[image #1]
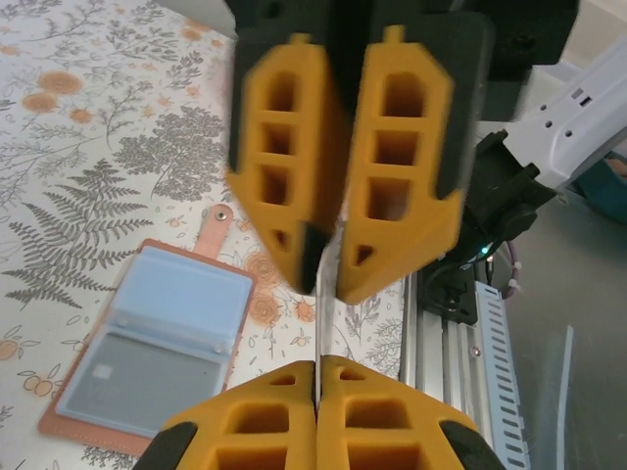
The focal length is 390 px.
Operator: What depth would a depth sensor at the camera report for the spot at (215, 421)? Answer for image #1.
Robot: 6.4 cm
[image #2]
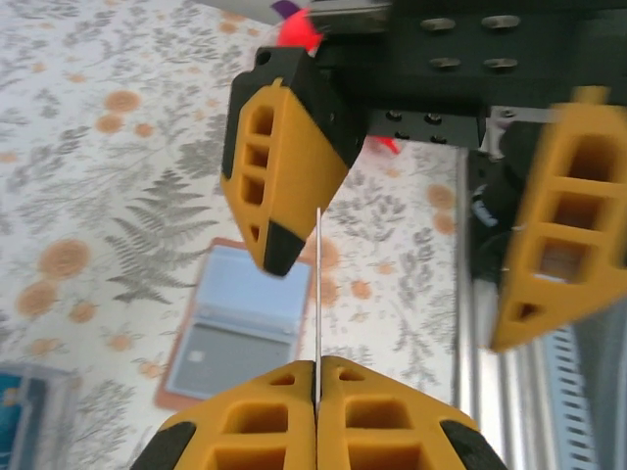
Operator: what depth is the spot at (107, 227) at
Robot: 37.0 cm
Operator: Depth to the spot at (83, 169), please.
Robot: 40.1 cm
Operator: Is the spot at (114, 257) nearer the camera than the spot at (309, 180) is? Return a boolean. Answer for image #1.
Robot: false
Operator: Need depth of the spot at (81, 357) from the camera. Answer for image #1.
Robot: 26.2 cm
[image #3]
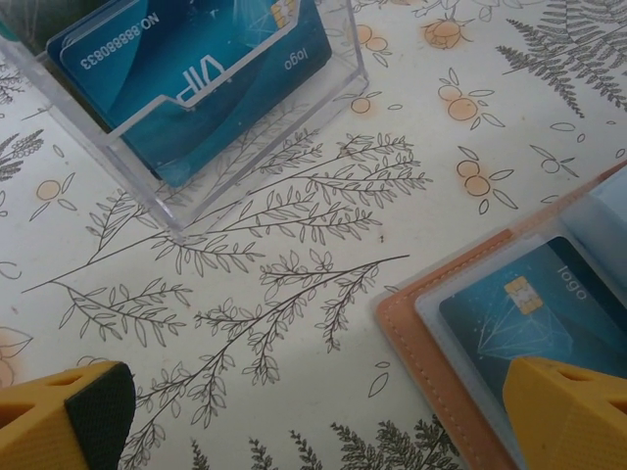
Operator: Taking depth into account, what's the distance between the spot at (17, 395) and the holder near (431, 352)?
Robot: 10.7 cm
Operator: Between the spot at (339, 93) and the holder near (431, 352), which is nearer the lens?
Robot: the holder near (431, 352)
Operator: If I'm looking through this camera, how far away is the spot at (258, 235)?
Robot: 14.4 cm
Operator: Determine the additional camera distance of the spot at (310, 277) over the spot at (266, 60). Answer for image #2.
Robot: 23.9 cm
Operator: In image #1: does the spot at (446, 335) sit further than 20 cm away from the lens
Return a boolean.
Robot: true
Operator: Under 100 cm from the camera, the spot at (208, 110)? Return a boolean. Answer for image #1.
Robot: true
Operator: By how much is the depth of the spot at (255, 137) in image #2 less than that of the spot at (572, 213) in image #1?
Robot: 52.7 cm
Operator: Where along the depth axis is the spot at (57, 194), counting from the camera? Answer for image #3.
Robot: 15.3 cm
